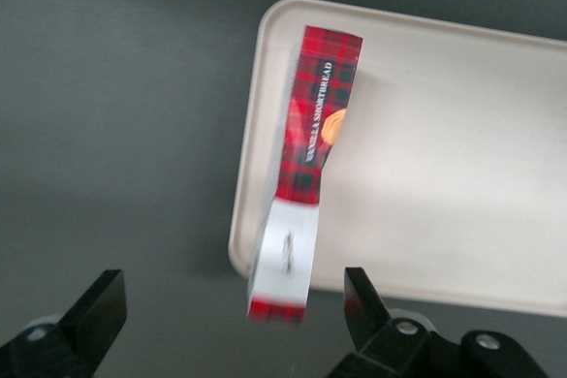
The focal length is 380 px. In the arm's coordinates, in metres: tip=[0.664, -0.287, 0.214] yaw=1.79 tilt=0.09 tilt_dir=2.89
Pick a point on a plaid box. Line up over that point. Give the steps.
Plaid box: at (310, 145)
Where the gripper would land: (237, 186)
Offset right in the picture ≈ 0.051 m
Offset up in the picture ≈ 0.047 m
Picture right, in the arm's axes = (cos(yaw), sin(yaw)) = (cos(1.79), sin(1.79)) = (-0.217, 0.976)
Picture up, in the arm's axes = (-sin(yaw), cos(yaw)) = (-0.976, -0.217)
Move = offset right · picture right + offset up · picture up = 0.051 · (-0.217, 0.976) + 0.047 · (-0.976, -0.217) = (-0.057, 0.040) m
Goal = tip + move = (0.664, -0.287) + (-0.057, 0.040) = (0.607, -0.247) m
Length of the move = √((-0.057)² + 0.040²) = 0.070 m
Lined up to begin with (within 0.02 m)? 0.070 ≥ 0.02, so no
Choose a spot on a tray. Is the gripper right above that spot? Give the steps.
Tray: at (451, 165)
Where the gripper would land: (237, 186)
Offset right in the picture ≈ 0.215 m
Offset up in the picture ≈ 0.017 m
Picture right, in the arm's axes = (cos(yaw), sin(yaw)) = (cos(1.79), sin(1.79)) = (-0.217, 0.976)
Picture up, in the arm's axes = (-sin(yaw), cos(yaw)) = (-0.976, -0.217)
Move = offset right · picture right + offset up · picture up = 0.215 · (-0.217, 0.976) + 0.017 · (-0.976, -0.217) = (-0.063, 0.206) m
Goal = tip + move = (0.664, -0.287) + (-0.063, 0.206) = (0.601, -0.081) m
Length of the move = √((-0.063)² + 0.206²) = 0.215 m
Lined up (within 0.02 m)? 0.215 ≥ 0.02, so no
